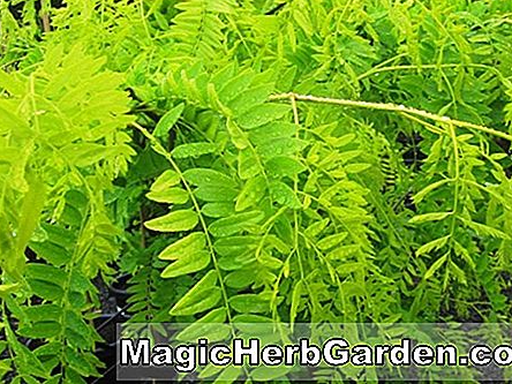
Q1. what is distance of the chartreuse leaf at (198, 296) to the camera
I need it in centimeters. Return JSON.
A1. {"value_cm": 99.3}

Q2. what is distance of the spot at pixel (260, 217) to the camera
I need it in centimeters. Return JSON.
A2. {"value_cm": 100.3}

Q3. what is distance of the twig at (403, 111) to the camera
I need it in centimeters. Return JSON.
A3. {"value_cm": 110.0}

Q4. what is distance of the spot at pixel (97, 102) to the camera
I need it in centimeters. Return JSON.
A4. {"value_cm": 98.8}

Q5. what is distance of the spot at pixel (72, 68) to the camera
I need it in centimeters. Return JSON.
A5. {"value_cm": 99.4}

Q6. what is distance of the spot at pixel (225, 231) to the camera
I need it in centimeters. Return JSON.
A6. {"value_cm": 100.5}

